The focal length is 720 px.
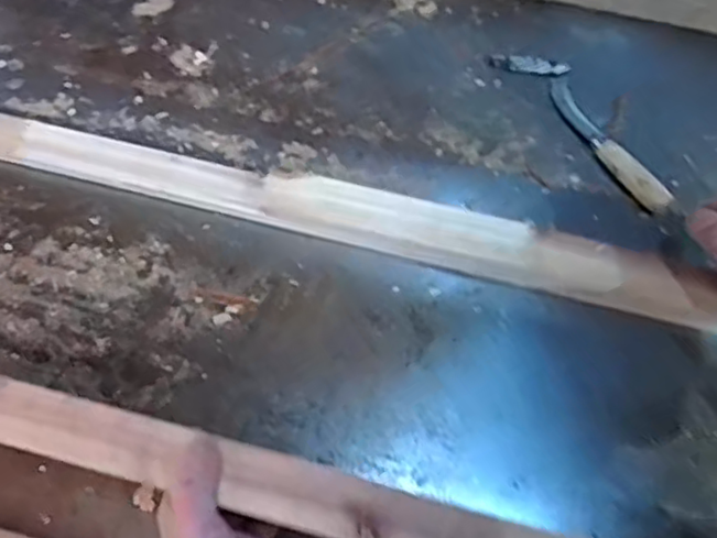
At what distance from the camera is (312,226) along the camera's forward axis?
2.271 feet

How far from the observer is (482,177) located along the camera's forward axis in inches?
28.90

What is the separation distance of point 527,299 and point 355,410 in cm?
19.1

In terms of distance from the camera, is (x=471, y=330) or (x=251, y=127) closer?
(x=471, y=330)

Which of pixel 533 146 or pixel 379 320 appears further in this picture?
pixel 533 146

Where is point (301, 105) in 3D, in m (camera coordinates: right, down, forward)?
(-0.063, -0.178, 0.767)

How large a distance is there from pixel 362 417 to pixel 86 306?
10.95 inches

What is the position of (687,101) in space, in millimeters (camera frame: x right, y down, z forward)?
(335, -172, 751)

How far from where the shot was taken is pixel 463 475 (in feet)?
2.037

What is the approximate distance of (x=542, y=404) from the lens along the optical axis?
651 mm

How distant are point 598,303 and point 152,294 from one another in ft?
1.360

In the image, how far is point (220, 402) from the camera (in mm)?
637

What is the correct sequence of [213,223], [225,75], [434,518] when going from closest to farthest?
[434,518]
[213,223]
[225,75]

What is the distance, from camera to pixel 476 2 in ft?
2.700

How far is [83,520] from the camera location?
592 mm

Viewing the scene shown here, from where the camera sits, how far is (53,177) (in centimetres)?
71.1

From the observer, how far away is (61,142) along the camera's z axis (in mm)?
698

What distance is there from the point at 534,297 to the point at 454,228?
0.101 meters

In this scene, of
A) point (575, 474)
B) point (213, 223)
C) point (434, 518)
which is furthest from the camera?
point (213, 223)

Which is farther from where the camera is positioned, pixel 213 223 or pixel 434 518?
pixel 213 223

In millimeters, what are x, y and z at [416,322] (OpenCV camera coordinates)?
(53, 50, 676)

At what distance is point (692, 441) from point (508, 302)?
194 mm

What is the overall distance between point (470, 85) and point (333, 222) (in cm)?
24.0
